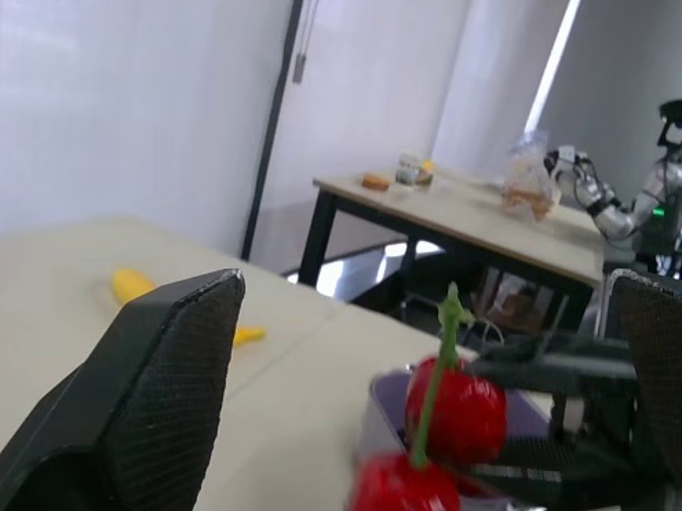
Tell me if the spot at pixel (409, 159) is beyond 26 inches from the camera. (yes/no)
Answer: Yes
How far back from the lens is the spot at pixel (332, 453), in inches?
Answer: 17.5
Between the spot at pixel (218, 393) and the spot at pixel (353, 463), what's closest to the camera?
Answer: spot at pixel (218, 393)
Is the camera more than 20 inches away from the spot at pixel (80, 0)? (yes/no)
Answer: Yes
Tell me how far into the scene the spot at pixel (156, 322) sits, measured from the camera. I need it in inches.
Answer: 2.9
